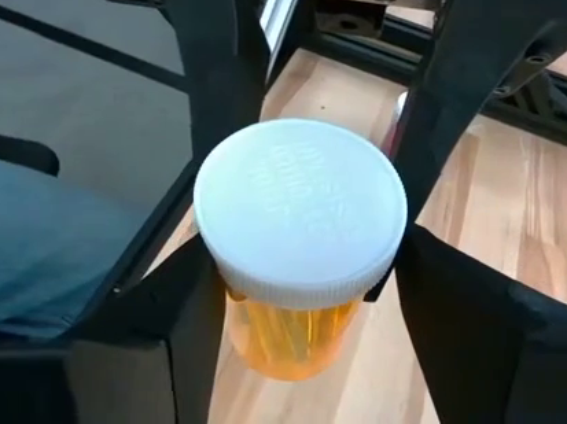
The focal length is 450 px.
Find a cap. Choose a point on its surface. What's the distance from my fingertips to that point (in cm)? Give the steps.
Where the fingertips would meet: at (321, 250), depth ≈ 10.9 cm
Cap: at (301, 199), depth ≈ 9.0 cm
Ahead = object depth - fingertip depth = 9.0 - 10.9 = -1.9 cm
Right of the fingertips ≈ -0.6 cm
Down from the fingertips ≈ -1.3 cm
Distance = sqrt(ahead^2 + right^2 + down^2) = sqrt((-1.9)^2 + (-0.6)^2 + (-1.3)^2) = 2.4 cm
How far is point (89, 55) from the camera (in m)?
1.532
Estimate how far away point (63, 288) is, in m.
0.481
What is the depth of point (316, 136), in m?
0.100
